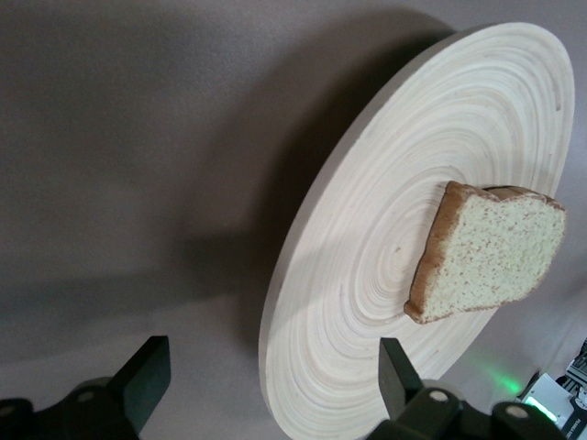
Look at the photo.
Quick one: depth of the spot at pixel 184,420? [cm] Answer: 21.4 centimetres
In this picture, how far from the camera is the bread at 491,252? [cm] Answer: 28.9 centimetres
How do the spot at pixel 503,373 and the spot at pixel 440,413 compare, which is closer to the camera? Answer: The spot at pixel 440,413
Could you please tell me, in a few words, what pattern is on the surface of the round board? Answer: Concentric wood-grain-like rings
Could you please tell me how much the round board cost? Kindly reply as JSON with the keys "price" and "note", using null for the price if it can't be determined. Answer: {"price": null, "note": "The price of the round board can't be told from the photo."}
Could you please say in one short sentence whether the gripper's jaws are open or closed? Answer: The gripper's jaws are open.
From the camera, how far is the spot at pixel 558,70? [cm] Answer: 22.3 centimetres
